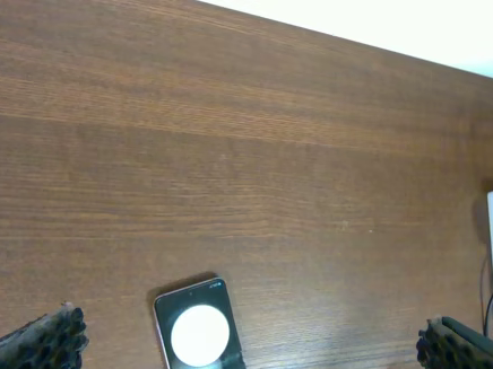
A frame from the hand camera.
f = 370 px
### What is the fingertip distance to the phone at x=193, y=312?
Options: 0.270 m | 0.174 m | 0.112 m | 0.419 m
0.270 m

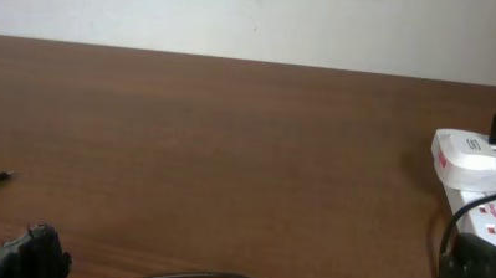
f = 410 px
### What is the fingertip distance to the white adapter at x=476, y=165?
Options: 0.645 m | 0.138 m | 0.299 m | 1.395 m
0.299 m

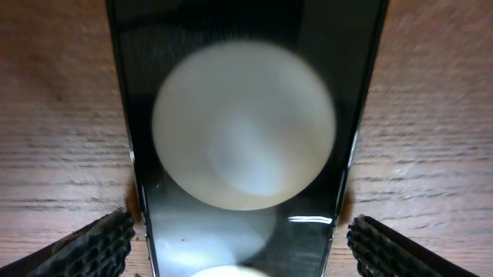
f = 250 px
### What is the fingertip distance to the phone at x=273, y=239 (m)?
0.013 m

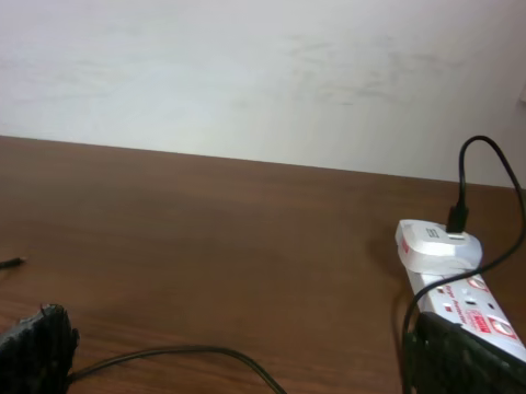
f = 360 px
### What is the fingertip distance to the white adapter at x=438, y=255?
Options: 0.966 m | 0.300 m | 1.732 m | 0.538 m
0.300 m

